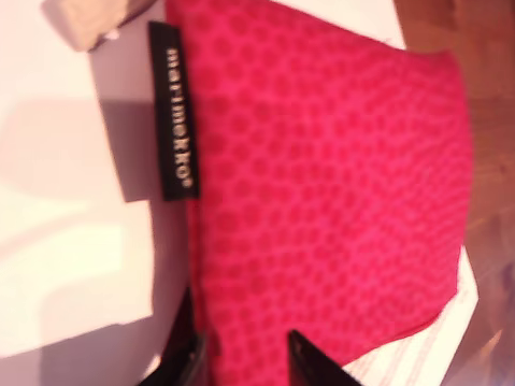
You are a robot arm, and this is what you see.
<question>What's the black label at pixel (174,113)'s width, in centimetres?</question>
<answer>Around 1.1 cm, I'd say.</answer>
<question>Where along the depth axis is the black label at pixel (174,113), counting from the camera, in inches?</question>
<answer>Depth: 5.5 in.</answer>
